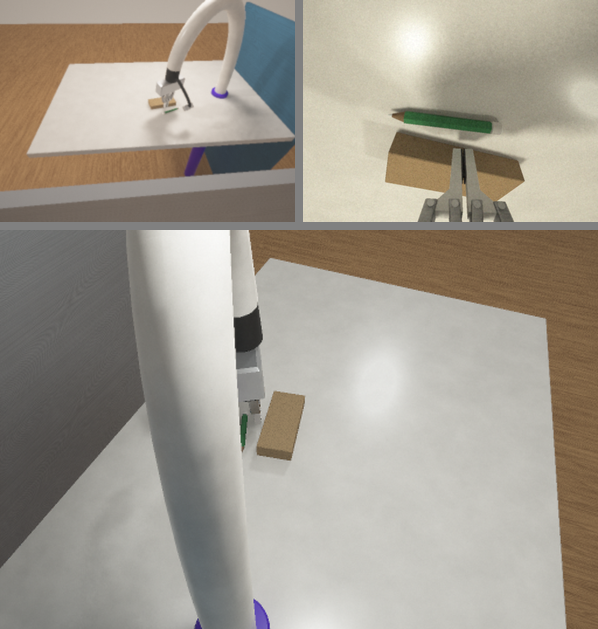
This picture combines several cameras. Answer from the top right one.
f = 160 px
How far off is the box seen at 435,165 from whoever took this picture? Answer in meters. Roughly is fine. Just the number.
0.14
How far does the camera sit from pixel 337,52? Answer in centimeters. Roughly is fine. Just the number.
10
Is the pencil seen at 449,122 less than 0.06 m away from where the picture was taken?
no
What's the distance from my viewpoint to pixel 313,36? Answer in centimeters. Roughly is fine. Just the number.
9
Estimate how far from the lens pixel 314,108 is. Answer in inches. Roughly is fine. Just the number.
5
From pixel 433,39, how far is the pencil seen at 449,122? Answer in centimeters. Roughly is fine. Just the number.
6
